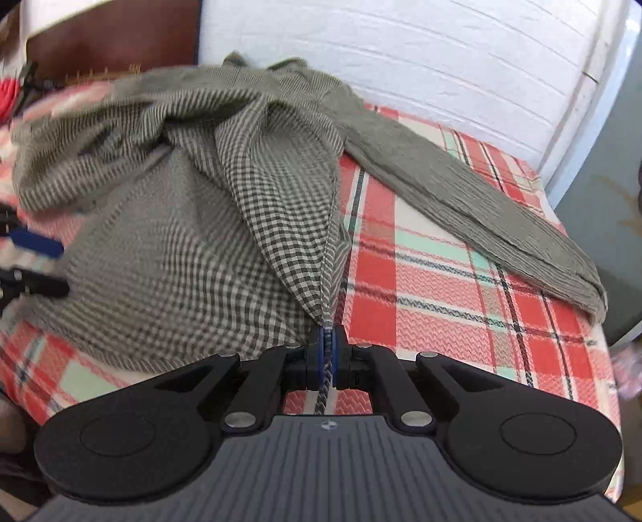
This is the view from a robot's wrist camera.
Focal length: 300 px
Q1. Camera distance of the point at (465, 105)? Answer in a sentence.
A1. Relative to the camera, the point at (465, 105) sits at a depth of 44.2 cm.

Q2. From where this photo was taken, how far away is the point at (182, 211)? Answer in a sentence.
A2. The point at (182, 211) has a depth from the camera of 19.8 cm.

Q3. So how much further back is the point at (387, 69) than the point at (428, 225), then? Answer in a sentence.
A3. From the camera, the point at (387, 69) is more distant than the point at (428, 225) by 17.7 cm.

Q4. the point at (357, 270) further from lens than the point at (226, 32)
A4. No.

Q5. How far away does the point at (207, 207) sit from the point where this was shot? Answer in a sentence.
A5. The range from the camera to the point at (207, 207) is 21.6 cm.

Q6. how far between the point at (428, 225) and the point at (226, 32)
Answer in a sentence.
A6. Measured in 3D, the distance from the point at (428, 225) to the point at (226, 32) is 56.7 cm.

